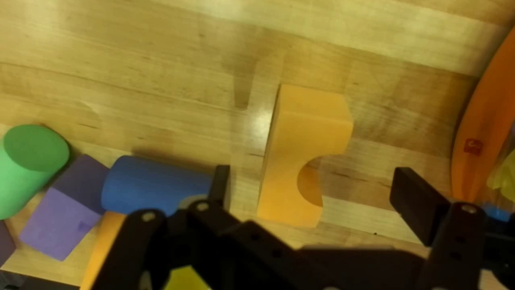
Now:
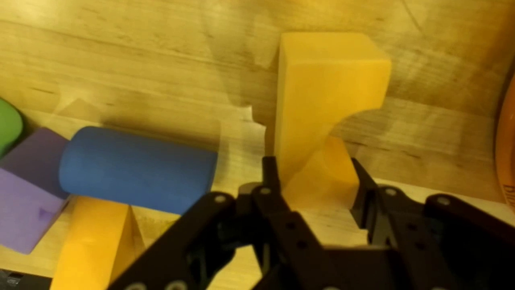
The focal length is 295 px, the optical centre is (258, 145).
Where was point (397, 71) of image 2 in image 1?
[370, 121]
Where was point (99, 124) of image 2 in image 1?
[131, 153]
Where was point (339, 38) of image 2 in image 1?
[324, 97]
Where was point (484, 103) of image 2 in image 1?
[439, 147]
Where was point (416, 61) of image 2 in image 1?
[385, 114]
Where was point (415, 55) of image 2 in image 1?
[384, 110]
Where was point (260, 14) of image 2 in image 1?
[264, 77]
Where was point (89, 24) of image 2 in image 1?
[132, 79]
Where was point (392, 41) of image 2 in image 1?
[365, 99]
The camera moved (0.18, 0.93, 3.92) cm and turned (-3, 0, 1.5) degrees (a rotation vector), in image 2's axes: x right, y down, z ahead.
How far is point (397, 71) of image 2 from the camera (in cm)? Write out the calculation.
In image 1: (370, 121)
Lens distortion: small
Without the rotation = (370, 121) rotated by (3, 0, -1.5) degrees = (370, 102)
Disparity in y = 102 - 71 = 31 px
Pixels from centre = 102 - 145 = -43 px
Depth = (focal length · move down - pixels from centre · move ahead) / disparity = (295 · 0.93 - (-43) · 3.92) / 31 = (274.35 - (-168.56)) / 31 = 442.91 / 31 = 14.3 cm
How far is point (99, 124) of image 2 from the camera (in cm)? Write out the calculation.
In image 1: (131, 153)
Lens distortion: small
Without the rotation = (131, 153) rotated by (3, 0, -1.5) degrees = (131, 141)
Disparity in x = 131 - 99 = 32 px
Pixels from centre = 131 - 258 = -127 px
Depth = (focal length · move right - pixels from centre · move ahead) / disparity = (295 · 0.18 - (-127) · 3.92) / 32 = (53.1 - (-497.84)) / 32 = 550.94 / 32 = 17.2 cm
